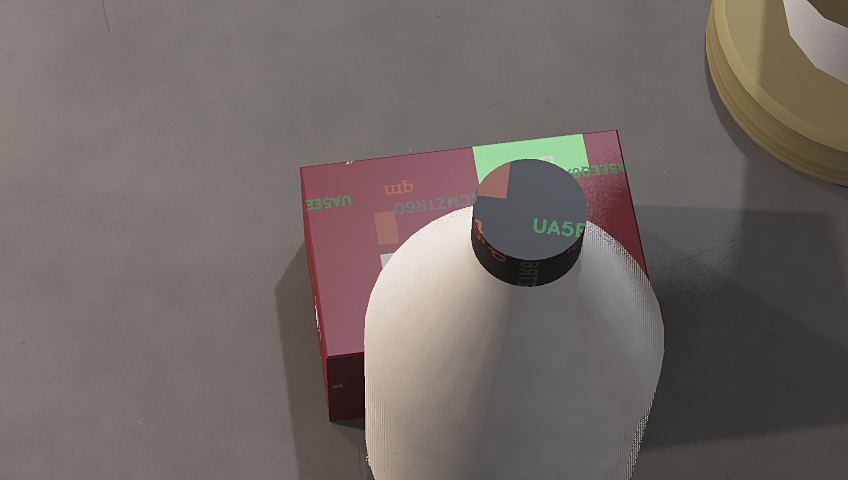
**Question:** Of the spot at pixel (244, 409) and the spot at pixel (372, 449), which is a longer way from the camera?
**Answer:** the spot at pixel (244, 409)

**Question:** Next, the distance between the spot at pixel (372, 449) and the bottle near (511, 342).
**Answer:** 10.6 centimetres

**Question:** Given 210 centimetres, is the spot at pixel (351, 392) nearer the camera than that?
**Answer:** yes

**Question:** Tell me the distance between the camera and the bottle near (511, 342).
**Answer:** 61.0 centimetres

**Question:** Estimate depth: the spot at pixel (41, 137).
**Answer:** 95.0 centimetres

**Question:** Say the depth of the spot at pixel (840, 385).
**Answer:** 90.4 centimetres

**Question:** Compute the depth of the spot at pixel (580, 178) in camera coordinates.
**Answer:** 87.3 centimetres

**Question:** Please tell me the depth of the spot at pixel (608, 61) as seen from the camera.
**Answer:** 97.2 centimetres

